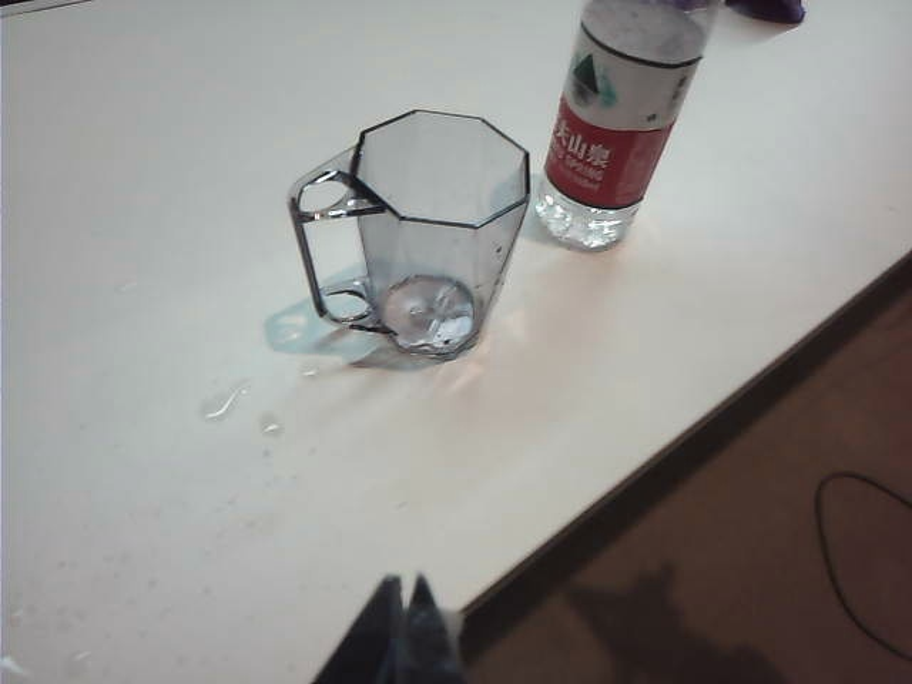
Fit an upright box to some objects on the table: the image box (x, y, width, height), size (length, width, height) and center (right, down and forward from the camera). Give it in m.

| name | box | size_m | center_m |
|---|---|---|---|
| clear plastic mug | [288, 110, 242, 248] | [0.101, 0.071, 0.104] | [-0.024, -0.047, 0.322] |

